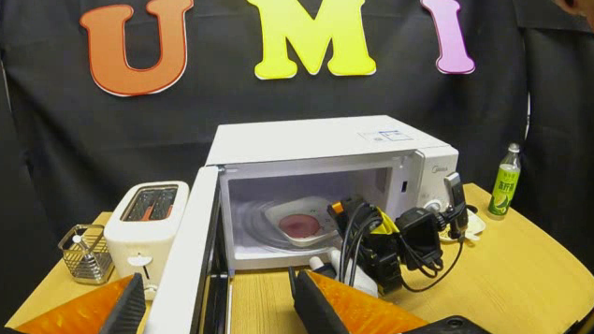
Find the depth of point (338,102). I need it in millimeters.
774 millimeters

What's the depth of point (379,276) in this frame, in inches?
13 inches

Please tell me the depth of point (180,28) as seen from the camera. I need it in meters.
0.61 meters

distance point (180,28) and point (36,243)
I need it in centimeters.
78 centimeters

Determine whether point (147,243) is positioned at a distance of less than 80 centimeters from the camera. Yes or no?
yes

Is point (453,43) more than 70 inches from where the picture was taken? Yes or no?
no

